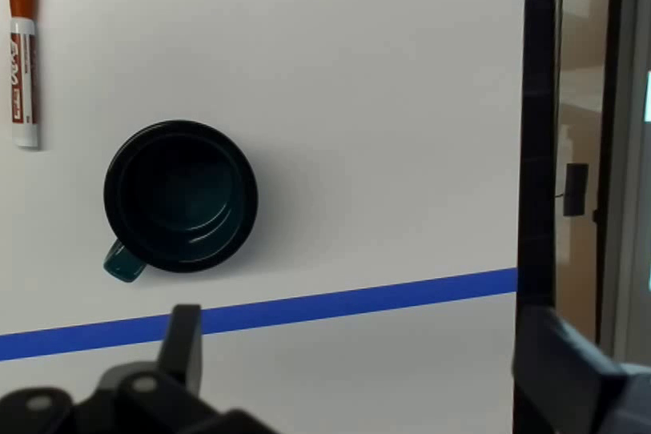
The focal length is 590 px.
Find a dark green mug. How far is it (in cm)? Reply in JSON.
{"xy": [180, 183], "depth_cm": 47.0}
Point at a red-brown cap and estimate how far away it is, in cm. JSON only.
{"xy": [20, 9], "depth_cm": 42.2}
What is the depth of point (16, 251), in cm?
48.0
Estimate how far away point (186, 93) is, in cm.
46.1
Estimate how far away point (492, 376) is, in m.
0.57
